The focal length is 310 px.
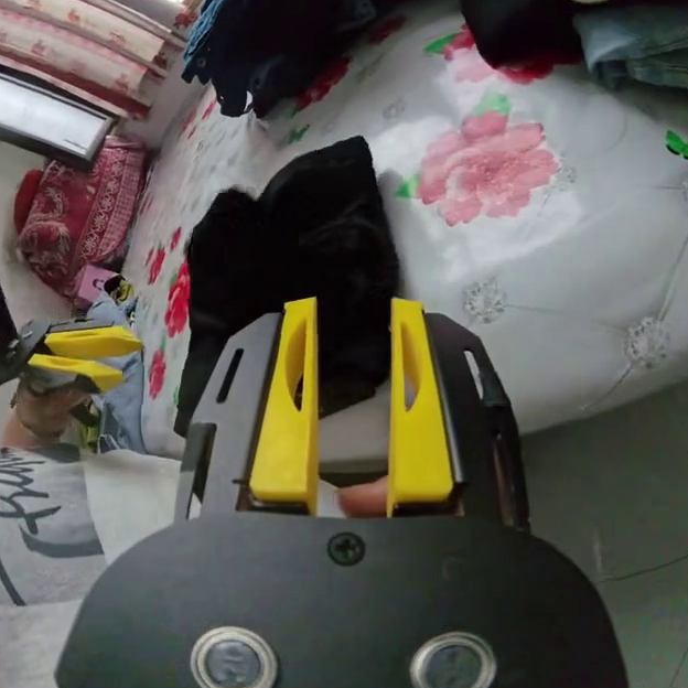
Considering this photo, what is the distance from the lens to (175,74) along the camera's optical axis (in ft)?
4.171

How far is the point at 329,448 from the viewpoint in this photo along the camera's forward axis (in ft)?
1.030

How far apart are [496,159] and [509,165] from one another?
1.6 centimetres

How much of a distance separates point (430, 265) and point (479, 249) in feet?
0.152

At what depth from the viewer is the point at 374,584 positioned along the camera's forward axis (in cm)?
4.4

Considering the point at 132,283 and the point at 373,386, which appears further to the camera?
the point at 132,283

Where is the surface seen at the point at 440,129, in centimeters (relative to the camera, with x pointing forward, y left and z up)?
(28.1, -10.9, 23.2)

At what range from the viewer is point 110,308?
1014mm

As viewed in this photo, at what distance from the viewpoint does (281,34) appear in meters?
0.371

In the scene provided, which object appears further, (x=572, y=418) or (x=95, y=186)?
(x=95, y=186)

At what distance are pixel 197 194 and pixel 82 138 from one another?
71.32 inches

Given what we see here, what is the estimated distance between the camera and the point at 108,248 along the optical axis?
1.454 m

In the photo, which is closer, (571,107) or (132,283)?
(571,107)

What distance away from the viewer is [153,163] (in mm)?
1693

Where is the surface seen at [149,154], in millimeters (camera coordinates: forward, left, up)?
(1714, 1420, 1338)

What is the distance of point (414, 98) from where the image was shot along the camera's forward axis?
0.312m

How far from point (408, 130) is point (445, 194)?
0.390ft

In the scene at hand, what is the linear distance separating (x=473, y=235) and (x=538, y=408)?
0.493 feet

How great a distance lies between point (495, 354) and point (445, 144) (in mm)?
222

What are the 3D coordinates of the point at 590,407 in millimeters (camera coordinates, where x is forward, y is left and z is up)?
(178, -173, -49)

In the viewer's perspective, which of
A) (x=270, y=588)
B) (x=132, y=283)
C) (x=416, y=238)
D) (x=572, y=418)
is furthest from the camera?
(x=132, y=283)

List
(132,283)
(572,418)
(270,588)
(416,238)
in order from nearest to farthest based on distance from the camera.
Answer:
(270,588)
(572,418)
(416,238)
(132,283)

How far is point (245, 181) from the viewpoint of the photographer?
564 mm
